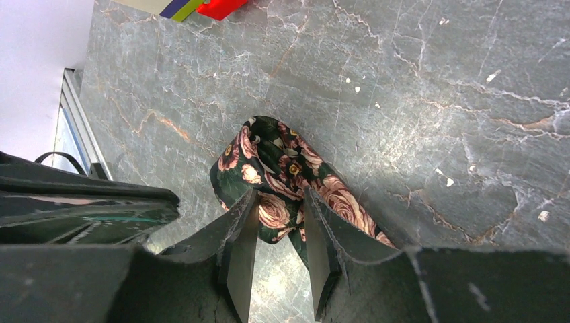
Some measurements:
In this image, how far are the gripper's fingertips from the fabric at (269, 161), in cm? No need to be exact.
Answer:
2
